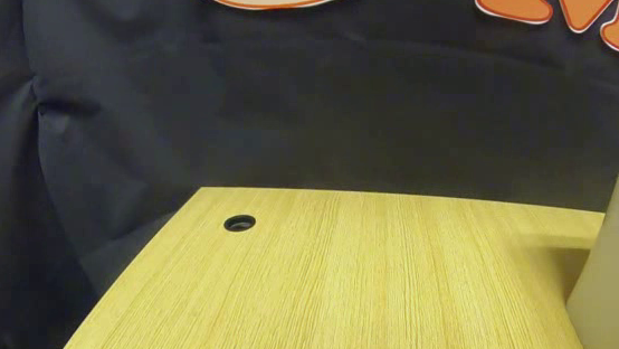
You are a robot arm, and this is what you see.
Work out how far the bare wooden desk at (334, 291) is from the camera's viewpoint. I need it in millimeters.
approximately 330 mm

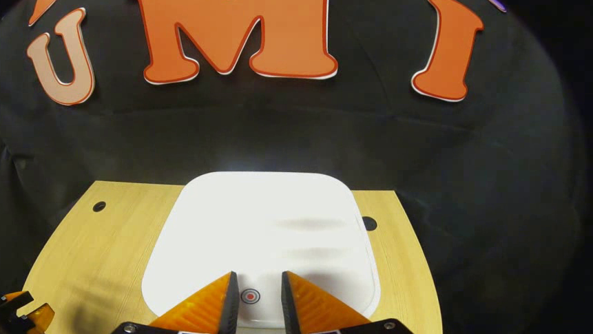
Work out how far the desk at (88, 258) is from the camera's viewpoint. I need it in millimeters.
approximately 319 mm

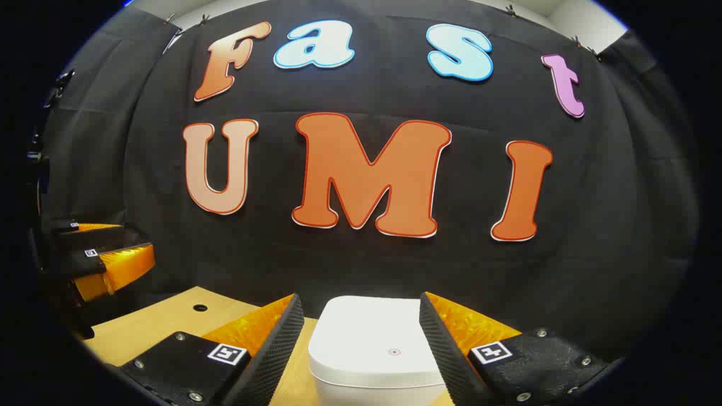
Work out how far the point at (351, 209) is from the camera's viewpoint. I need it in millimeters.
approximately 510 mm

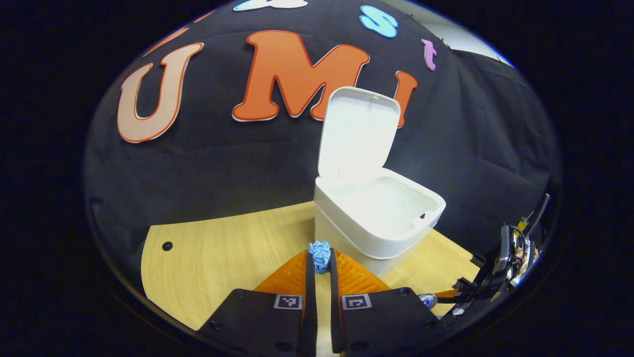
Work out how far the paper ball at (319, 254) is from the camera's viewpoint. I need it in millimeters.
approximately 122 mm

